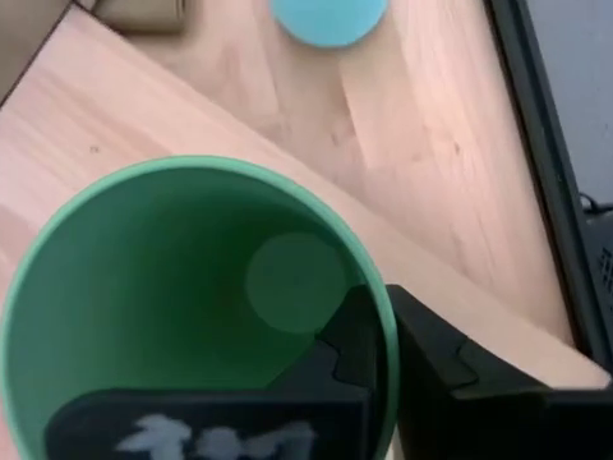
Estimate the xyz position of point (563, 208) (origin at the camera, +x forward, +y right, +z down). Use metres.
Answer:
(0.269, 0.175, -0.014)

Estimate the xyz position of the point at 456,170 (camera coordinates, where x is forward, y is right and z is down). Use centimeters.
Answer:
(29.2, 10.9, -4.3)

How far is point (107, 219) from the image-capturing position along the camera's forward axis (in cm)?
11.0

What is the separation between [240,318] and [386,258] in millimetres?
102

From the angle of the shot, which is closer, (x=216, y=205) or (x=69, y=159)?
(x=216, y=205)

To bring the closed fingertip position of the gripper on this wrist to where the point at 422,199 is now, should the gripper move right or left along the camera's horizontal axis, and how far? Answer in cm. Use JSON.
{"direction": "right", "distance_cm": 6.5}

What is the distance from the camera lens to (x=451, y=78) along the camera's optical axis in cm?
28.9

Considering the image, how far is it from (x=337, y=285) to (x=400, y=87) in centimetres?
17.2

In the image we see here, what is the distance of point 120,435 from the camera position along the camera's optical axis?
3.7 cm

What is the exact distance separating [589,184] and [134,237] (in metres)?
1.268

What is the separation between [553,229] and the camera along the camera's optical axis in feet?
0.919

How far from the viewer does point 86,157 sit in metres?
0.262

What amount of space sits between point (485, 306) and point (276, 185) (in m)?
0.200

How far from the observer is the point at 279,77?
301 mm

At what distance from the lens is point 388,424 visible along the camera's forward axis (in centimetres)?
7.4

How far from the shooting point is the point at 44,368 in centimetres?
10.4

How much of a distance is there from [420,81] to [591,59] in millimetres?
1107

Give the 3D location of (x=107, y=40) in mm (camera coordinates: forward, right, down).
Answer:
(261, -121, -116)

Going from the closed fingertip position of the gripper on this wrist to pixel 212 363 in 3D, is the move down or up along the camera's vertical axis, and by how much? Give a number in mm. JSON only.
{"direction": "down", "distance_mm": 31}

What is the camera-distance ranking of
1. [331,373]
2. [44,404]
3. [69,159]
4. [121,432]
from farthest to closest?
1. [69,159]
2. [44,404]
3. [331,373]
4. [121,432]

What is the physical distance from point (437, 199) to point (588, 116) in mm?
1073

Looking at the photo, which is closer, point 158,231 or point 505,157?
point 158,231

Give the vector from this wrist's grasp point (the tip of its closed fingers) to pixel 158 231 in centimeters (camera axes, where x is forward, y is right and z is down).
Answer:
(2.4, -6.4, -1.9)

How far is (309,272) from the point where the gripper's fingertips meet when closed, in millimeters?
89

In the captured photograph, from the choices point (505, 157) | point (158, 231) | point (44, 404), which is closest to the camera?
point (44, 404)

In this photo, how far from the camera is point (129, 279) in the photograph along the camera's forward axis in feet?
0.434

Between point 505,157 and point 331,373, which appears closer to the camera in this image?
point 331,373
